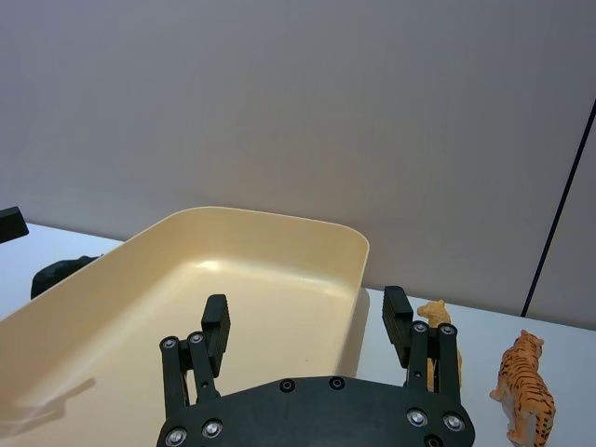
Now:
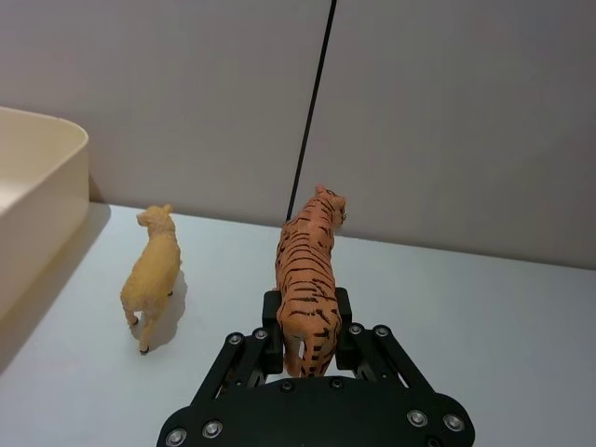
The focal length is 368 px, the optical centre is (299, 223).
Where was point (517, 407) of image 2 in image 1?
out of view
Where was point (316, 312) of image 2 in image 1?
moved
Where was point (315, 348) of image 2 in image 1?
moved
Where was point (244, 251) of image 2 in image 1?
[492, 340]
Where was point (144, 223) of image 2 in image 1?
[428, 316]
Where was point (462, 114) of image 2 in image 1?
out of view
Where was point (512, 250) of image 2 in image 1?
out of view
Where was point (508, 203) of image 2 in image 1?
out of view
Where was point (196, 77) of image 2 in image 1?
[451, 188]
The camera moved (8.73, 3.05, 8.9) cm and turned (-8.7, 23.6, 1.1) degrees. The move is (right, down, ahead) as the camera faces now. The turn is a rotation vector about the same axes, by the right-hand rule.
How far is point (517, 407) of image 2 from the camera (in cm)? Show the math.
Same point in image 1: out of view, so can't triangulate
Depth ≈ 28.3 cm
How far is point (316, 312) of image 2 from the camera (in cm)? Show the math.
Same point in image 1: it moved, so can't triangulate
Depth ≈ 14.7 cm
